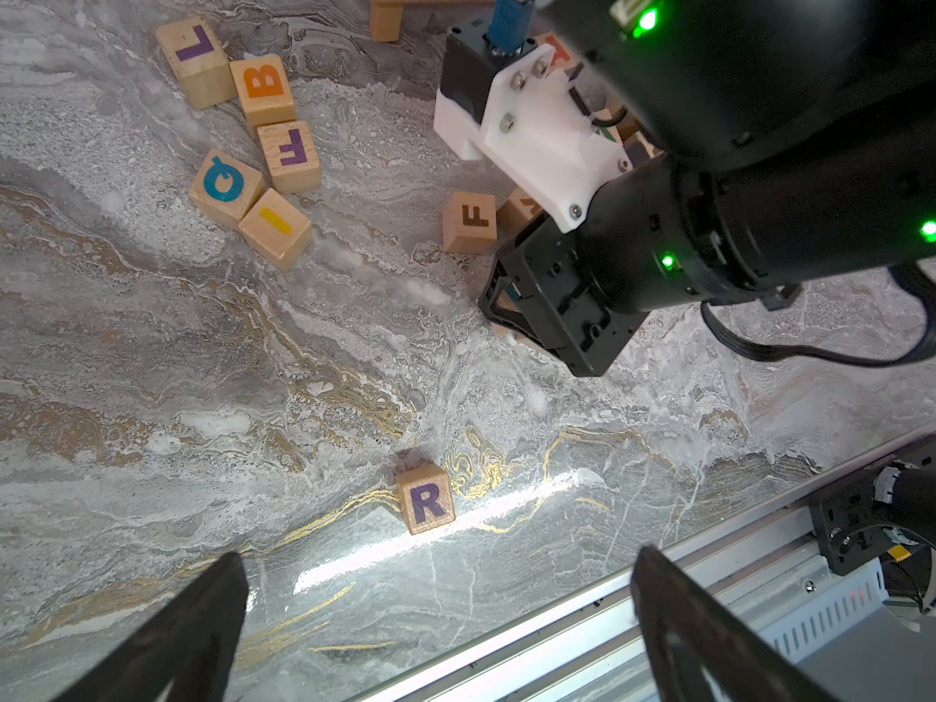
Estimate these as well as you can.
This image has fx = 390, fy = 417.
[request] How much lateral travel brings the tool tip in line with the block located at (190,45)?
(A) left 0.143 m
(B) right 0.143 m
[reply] (A) left 0.143 m
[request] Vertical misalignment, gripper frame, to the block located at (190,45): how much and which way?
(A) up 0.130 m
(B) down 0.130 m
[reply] (A) up 0.130 m
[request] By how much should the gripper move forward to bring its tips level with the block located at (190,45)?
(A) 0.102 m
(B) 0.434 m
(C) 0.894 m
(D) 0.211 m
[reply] (D) 0.211 m
